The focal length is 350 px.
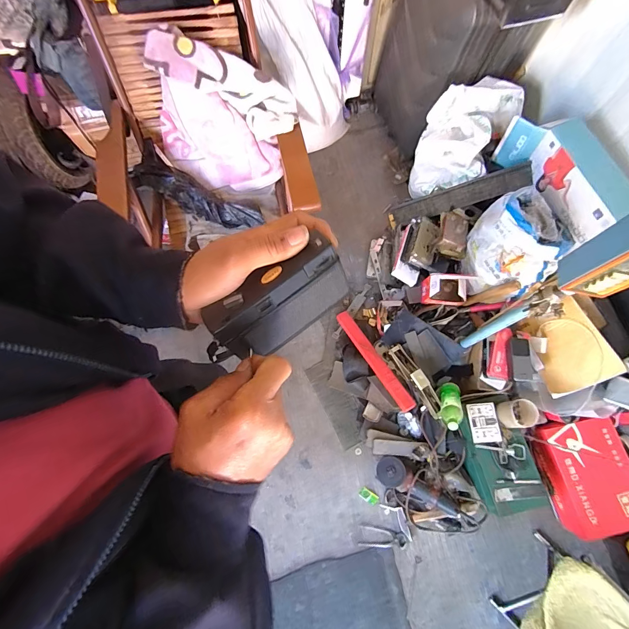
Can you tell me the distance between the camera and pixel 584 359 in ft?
3.378

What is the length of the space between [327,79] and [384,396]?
3.766ft

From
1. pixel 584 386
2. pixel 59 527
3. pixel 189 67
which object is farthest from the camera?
pixel 584 386

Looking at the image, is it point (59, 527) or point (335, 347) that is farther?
point (335, 347)

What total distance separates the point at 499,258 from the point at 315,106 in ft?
2.754

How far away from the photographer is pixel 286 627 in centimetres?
105.7

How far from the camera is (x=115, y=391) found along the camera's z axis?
0.308 meters

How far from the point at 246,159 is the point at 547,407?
3.968 feet

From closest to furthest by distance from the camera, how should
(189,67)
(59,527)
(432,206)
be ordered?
(59,527) → (189,67) → (432,206)

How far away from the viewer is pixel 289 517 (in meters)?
1.164

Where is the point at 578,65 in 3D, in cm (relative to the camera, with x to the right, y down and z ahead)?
(77.0, -72.6, 101.8)

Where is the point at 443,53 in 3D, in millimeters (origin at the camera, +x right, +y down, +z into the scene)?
(388, -785, 1051)

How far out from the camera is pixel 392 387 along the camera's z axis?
120.2cm

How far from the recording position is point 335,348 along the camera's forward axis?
1294 millimetres

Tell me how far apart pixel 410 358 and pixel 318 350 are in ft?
1.083

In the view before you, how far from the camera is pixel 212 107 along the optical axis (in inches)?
38.65

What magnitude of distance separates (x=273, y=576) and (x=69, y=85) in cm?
157.9

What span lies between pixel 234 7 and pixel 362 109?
760 millimetres

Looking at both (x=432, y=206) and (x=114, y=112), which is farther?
(x=432, y=206)

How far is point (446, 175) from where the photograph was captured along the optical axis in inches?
49.40

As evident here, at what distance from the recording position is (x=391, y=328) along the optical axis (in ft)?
4.062

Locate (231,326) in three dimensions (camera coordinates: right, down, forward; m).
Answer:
(-0.066, 0.009, 0.280)

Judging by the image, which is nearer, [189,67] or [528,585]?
[189,67]
